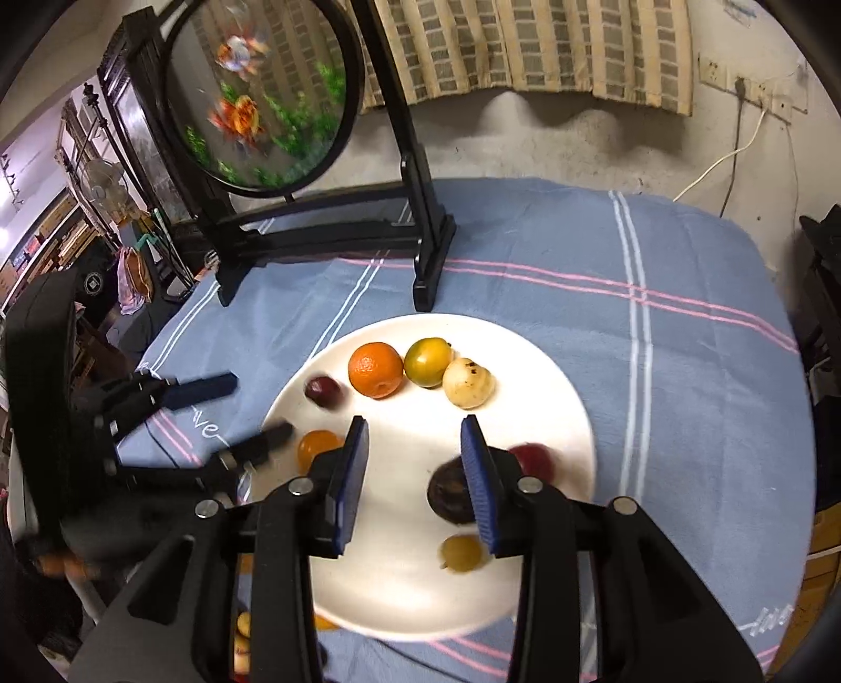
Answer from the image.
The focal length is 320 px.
**Question:** Between the white oval plate near (389, 589) and the cloth near (655, 304), which is further from where the shot was taken? Tell me briefly.
**Answer:** The cloth is farther.

**Question:** Need depth of the large orange near (375, 366) from the camera. Measure in cm. Tell me briefly.
**Answer:** About 25.0 cm from the camera.

**Question:** In three-dimensional space, how far apart are the white oval plate near (389, 589) and the cloth near (655, 304) (cm)? Tell me briefly.
**Answer:** About 32.6 cm.

**Question:** Do you know how wide the large orange near (375, 366) is (cm)? Tell me briefly.
**Answer:** I'd say 4.4 cm.

